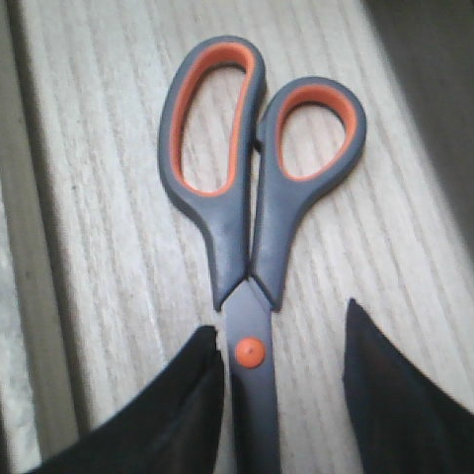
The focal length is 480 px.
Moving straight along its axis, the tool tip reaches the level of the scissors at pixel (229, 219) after 7 cm.
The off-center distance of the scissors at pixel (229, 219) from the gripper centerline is 2 cm left.
